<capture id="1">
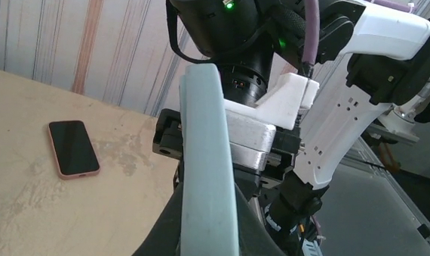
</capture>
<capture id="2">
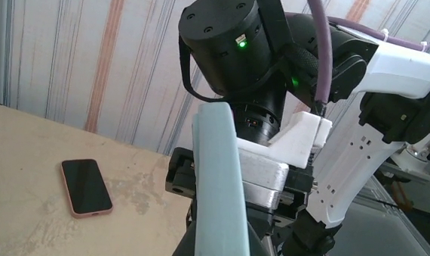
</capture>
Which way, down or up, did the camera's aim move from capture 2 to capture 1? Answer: down
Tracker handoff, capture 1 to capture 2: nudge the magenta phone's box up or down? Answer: down
